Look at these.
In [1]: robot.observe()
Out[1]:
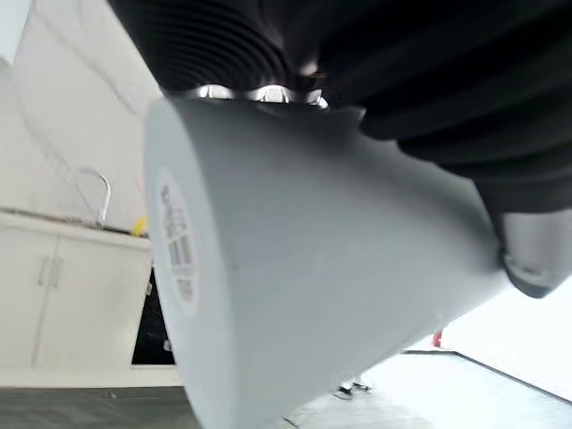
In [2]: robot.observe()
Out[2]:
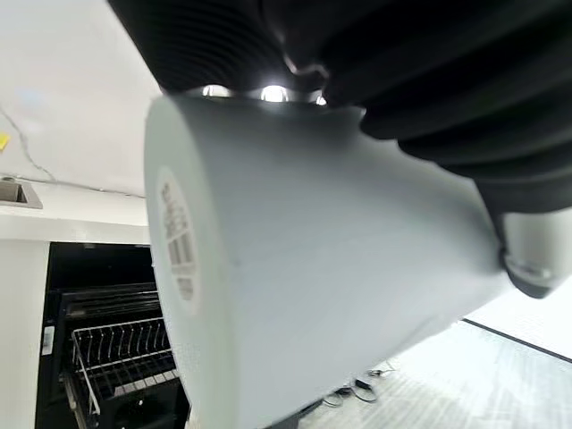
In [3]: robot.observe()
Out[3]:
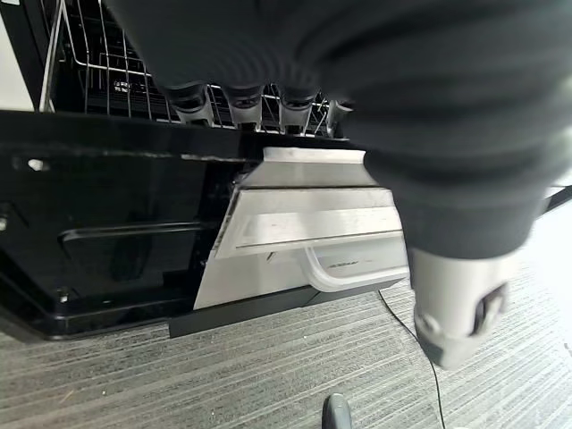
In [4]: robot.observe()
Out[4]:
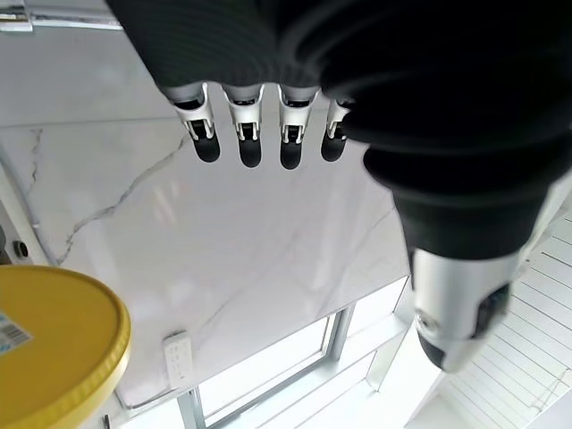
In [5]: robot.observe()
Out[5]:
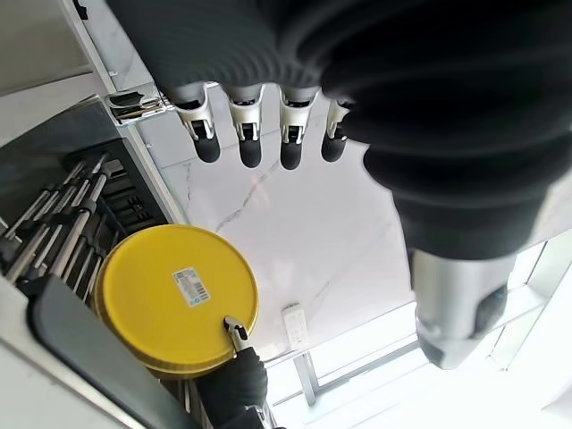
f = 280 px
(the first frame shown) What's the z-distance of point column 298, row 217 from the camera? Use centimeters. Its depth is about 7.0cm.
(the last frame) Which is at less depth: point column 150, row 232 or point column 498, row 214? Point column 498, row 214 is closest.
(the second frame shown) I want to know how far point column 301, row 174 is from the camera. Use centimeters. I'd say 7.2cm.
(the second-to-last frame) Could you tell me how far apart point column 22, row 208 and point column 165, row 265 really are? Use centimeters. Estimated: 28.3cm.
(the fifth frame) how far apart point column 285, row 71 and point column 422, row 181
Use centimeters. Just about 4.6cm.
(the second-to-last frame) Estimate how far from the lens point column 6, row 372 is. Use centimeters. About 19.3cm from the camera.
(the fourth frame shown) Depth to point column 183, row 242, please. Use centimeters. Depth: 67.0cm.
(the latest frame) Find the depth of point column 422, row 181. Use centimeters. Estimated at 6.2cm.
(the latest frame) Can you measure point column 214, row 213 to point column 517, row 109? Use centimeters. Around 67.9cm, point to point.
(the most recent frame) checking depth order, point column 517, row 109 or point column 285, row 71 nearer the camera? Going with point column 517, row 109.
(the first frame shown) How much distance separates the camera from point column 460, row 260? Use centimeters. Roughly 8.8cm from the viewpoint.
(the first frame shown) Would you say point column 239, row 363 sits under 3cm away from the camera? no
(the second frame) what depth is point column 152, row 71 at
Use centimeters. It's about 7.6cm away.
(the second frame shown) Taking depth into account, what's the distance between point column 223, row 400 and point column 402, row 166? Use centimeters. Around 8.2cm.
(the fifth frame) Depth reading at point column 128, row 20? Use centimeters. Roughly 6.5cm from the viewpoint.
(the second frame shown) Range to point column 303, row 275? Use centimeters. Somewhere near 6.9cm.
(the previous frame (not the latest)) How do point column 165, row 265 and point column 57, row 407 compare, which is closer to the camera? Should be point column 57, row 407.
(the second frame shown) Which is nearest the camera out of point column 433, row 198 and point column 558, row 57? Point column 558, row 57 is nearer.
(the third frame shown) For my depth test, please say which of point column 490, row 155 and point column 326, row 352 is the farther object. Point column 326, row 352 is further.
